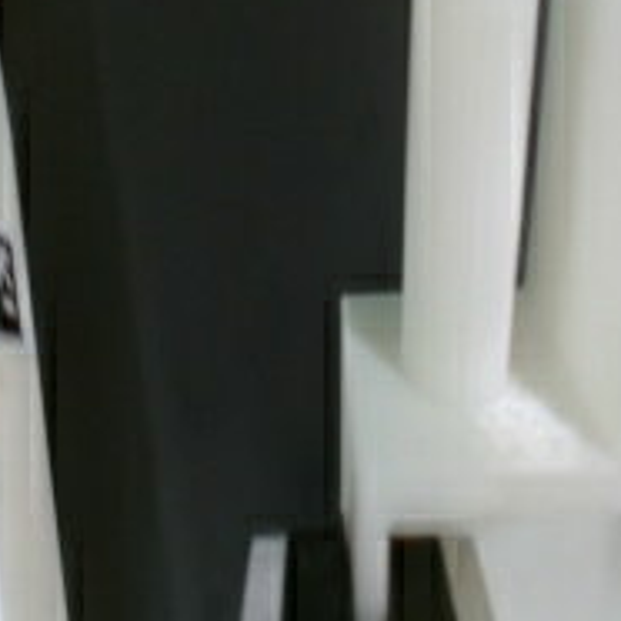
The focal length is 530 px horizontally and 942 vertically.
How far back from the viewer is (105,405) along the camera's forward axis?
180 mm

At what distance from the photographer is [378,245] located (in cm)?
17.4

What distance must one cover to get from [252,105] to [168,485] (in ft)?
0.25

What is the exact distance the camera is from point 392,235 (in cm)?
17.4

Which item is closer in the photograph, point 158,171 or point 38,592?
point 38,592

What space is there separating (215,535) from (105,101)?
0.10 meters

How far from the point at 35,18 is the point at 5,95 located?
0.02 metres

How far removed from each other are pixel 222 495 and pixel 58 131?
94 millimetres

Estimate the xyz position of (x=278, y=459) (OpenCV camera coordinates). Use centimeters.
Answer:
(-1.0, 2.7, 17.2)

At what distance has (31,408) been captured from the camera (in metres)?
0.18

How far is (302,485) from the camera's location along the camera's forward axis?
0.559ft

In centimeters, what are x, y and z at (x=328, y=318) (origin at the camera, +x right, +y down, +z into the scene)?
(0.6, 0.2, 17.4)

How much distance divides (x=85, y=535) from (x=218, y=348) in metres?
0.06

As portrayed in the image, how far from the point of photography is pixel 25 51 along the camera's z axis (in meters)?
0.20

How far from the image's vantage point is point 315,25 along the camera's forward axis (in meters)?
0.18

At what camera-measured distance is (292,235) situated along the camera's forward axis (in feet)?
0.58

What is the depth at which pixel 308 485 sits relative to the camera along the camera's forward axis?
0.17 metres

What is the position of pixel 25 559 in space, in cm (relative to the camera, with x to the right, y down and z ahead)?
(-8.5, 4.2, 16.1)

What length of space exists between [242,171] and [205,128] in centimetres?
1.6

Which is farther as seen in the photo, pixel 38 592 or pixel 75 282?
pixel 75 282
